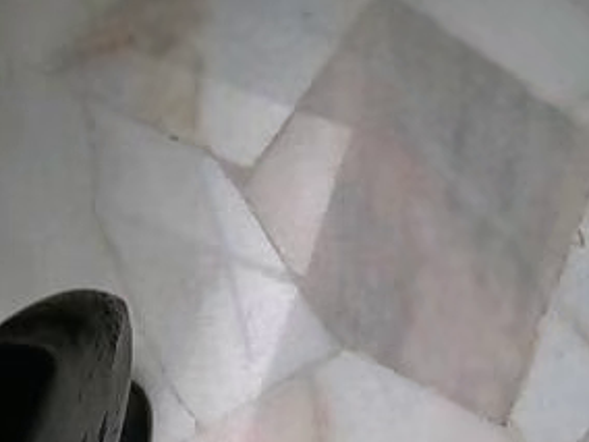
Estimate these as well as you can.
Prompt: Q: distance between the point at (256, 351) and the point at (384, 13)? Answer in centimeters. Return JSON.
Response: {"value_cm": 28.3}

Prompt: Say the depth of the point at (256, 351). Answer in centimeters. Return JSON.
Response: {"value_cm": 64.7}

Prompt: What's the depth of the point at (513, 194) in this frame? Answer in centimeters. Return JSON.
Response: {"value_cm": 69.3}

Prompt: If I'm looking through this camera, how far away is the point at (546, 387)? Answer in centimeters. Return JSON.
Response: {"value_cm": 68.6}

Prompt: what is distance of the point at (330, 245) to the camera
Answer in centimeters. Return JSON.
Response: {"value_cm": 66.3}

